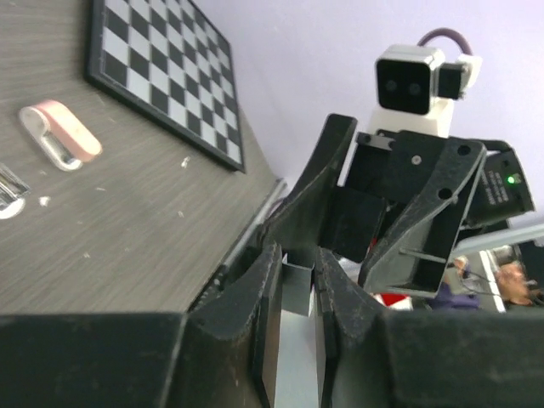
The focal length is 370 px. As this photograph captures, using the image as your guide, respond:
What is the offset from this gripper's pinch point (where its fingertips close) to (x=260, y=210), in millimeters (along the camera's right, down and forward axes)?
(-31, -6, 582)

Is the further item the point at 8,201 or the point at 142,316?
the point at 8,201

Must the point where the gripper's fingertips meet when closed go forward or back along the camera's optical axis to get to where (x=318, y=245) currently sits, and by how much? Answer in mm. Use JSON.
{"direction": "forward", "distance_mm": 121}

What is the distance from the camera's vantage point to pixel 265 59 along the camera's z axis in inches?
30.36

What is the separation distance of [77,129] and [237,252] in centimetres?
31.7

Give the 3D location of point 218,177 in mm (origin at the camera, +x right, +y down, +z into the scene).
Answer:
(-88, -45, 630)

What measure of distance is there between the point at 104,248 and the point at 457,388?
1.339 feet

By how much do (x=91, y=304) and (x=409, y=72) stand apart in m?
0.341

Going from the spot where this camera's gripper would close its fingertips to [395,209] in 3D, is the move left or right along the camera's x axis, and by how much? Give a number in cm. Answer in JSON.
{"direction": "right", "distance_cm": 7.8}

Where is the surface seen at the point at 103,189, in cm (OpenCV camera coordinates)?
(-18.1, -1.6, 41.1)

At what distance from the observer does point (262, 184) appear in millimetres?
772

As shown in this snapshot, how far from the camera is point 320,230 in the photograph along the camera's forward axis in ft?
0.872

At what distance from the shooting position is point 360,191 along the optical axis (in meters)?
0.265

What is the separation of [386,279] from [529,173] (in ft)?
2.338

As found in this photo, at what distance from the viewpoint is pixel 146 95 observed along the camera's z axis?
49.0 cm

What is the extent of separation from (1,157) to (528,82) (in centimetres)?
79.7

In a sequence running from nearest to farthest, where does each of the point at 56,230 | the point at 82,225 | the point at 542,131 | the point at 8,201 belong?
the point at 8,201 < the point at 56,230 < the point at 82,225 < the point at 542,131

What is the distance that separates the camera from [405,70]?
0.244 m

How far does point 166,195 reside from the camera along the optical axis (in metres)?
0.497

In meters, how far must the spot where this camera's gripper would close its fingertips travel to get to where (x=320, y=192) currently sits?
0.106

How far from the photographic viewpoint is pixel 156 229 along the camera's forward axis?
46.4cm

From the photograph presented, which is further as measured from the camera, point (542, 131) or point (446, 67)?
point (542, 131)

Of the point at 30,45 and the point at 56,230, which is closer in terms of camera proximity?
the point at 56,230

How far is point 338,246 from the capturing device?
0.266 meters

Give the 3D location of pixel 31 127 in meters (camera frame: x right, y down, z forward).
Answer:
(-0.219, -0.070, 0.351)

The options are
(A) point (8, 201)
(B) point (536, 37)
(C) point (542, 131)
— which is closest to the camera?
(A) point (8, 201)

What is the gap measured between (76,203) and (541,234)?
85.7 cm
